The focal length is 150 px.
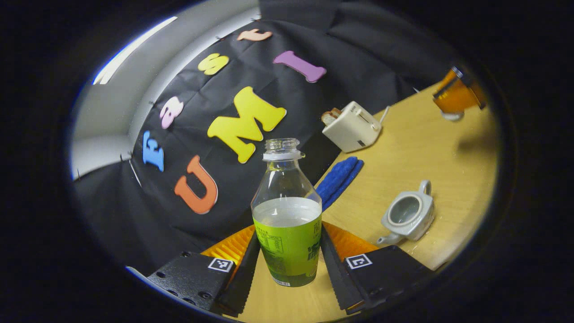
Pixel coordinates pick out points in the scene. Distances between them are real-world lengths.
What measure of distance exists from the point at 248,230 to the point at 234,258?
0.043 m

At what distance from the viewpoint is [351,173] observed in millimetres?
404

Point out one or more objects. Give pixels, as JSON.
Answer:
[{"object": "small lid", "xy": [450, 116]}, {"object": "white teapot", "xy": [408, 215]}, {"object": "uncapped clear water bottle", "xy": [287, 215]}]

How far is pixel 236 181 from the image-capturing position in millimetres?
618

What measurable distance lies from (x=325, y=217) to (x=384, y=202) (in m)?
0.183

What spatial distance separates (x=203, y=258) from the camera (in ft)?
0.198

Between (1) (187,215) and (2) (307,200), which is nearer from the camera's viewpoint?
(2) (307,200)

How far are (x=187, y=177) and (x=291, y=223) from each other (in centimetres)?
76.2

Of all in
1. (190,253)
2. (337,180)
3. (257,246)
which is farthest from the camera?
(337,180)

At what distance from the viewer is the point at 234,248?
8.6 centimetres

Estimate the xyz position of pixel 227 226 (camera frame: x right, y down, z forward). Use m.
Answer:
(-0.301, 0.352, 0.622)

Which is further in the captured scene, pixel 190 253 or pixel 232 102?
pixel 232 102

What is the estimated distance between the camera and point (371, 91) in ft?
1.785

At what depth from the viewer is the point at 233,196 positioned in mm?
619

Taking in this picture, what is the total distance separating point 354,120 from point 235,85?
590 mm

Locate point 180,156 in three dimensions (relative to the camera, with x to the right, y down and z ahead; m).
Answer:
(-0.590, -0.055, 0.640)

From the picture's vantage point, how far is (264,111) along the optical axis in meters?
0.594

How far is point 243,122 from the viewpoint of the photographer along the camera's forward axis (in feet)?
1.973
